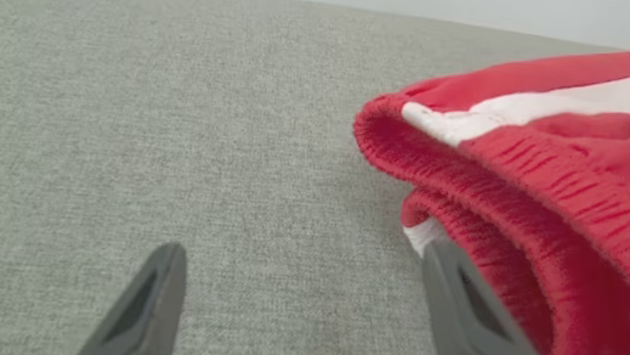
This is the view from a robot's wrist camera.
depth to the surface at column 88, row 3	31 centimeters
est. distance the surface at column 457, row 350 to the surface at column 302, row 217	11 centimeters
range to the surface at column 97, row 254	17 centimeters
